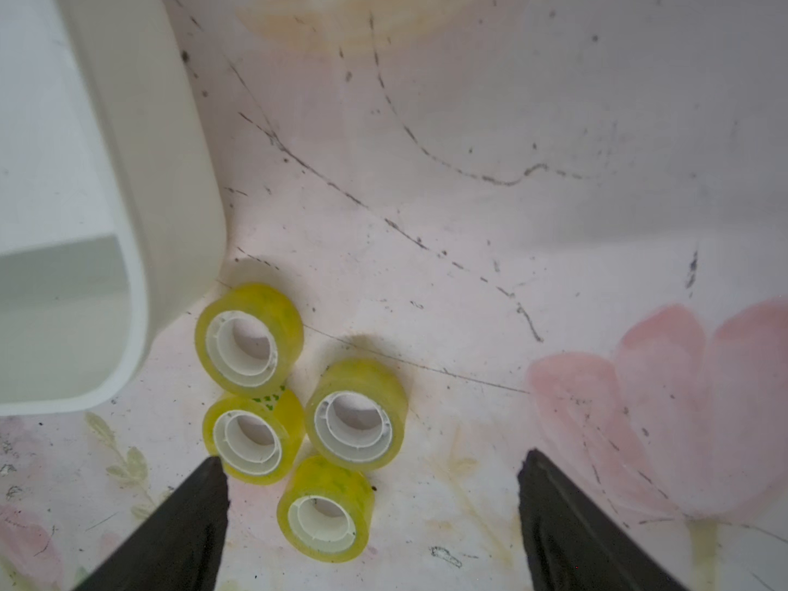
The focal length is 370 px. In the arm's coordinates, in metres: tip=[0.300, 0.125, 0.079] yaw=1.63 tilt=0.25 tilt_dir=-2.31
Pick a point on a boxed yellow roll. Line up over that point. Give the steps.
Boxed yellow roll: at (252, 309)
Where the gripper would land: (401, 337)
Offset right in the picture: about -0.062 m
Offset up in the picture: about 0.014 m
Picture right, in the arm's axes = (cos(yaw), sin(yaw)) = (cos(1.63), sin(1.63)) = (-0.059, 0.998)
Picture up, in the arm's axes = (-sin(yaw), cos(yaw)) = (-0.998, -0.059)
Move = offset right * picture right + offset up * picture up = -0.062 * (-0.059, 0.998) + 0.014 * (-0.998, -0.059) = (-0.010, -0.063) m
New position = tip + move = (0.300, 0.125) + (-0.010, -0.063) = (0.290, 0.062) m
Length of the move = sqrt((-0.010)^2 + (-0.063)^2) = 0.064 m
Lined up before moving (within 0.02 m)? 0.064 >= 0.02, so no
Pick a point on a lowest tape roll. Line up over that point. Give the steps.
Lowest tape roll: at (318, 520)
Where the gripper would land: (401, 337)
Offset right in the picture: about -0.042 m
Offset up in the picture: about -0.106 m
Picture right, in the arm's axes = (cos(yaw), sin(yaw)) = (cos(1.63), sin(1.63)) = (-0.059, 0.998)
Picture up, in the arm's axes = (-sin(yaw), cos(yaw)) = (-0.998, -0.059)
Move = offset right * picture right + offset up * picture up = -0.042 * (-0.059, 0.998) + (-0.106) * (-0.998, -0.059) = (0.108, -0.036) m
New position = tip + move = (0.300, 0.125) + (0.108, -0.036) = (0.408, 0.089) m
Length of the move = sqrt(0.108^2 + (-0.036)^2) = 0.114 m
Lined up before moving (within 0.02 m)? 0.114 >= 0.02, so no
